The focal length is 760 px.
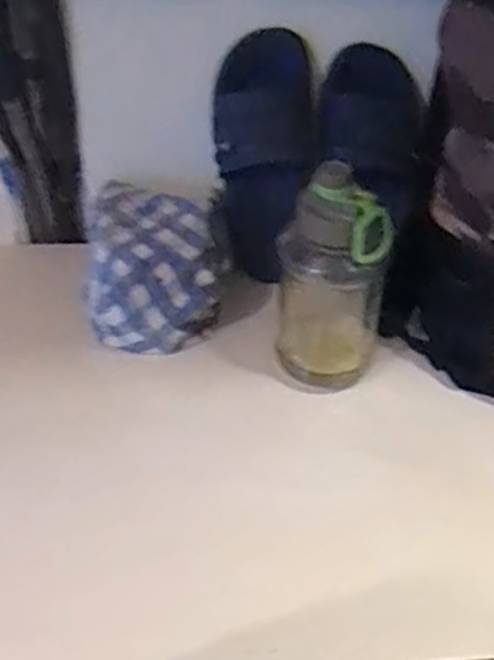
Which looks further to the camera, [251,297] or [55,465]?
[251,297]

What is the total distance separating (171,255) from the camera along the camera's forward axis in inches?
32.95

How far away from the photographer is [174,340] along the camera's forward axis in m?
0.857

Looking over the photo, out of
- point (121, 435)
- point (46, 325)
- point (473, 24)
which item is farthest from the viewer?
point (46, 325)

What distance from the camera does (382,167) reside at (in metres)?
0.931

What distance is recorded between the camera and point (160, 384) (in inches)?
33.54

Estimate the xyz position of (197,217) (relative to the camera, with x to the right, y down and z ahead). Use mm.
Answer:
(-59, -133, 906)

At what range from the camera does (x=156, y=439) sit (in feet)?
2.649

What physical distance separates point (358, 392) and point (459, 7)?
0.402m

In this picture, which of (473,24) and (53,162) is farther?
(53,162)

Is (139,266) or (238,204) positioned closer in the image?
(139,266)

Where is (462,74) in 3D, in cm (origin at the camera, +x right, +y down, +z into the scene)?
(21.2, -25.1, 74.4)

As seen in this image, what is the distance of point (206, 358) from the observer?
0.874 meters

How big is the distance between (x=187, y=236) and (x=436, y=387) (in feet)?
1.062

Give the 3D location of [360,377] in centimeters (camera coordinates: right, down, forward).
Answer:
(12.6, 5.3, 83.3)

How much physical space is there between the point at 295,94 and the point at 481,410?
433 millimetres

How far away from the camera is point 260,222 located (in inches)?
36.52

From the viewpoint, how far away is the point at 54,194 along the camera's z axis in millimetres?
1007

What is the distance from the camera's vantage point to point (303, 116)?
923mm

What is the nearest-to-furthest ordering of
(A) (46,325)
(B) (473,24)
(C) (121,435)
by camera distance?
(B) (473,24) → (C) (121,435) → (A) (46,325)

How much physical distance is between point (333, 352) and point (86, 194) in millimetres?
416

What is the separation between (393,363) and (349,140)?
291 millimetres

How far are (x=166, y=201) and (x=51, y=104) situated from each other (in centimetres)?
19.9
